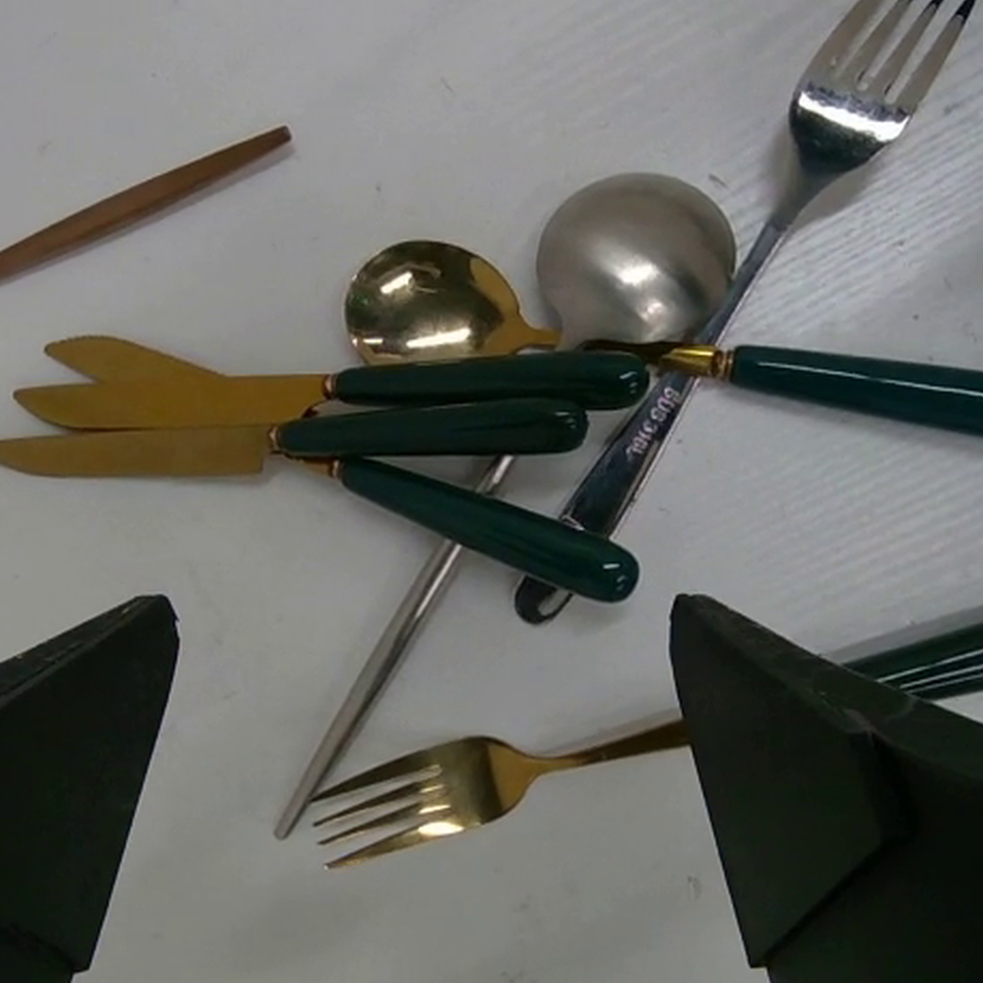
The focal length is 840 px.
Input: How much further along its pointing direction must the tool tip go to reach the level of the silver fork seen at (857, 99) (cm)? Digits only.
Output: 11.8
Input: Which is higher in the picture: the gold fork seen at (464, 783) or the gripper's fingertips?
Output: the gripper's fingertips
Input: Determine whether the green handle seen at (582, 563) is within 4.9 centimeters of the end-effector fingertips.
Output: no
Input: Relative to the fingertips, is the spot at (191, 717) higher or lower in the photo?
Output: lower
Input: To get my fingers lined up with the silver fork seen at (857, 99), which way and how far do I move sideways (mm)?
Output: right by 103
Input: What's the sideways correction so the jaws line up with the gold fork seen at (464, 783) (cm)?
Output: right by 1.0
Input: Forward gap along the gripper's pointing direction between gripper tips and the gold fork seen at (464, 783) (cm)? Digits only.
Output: 0.5
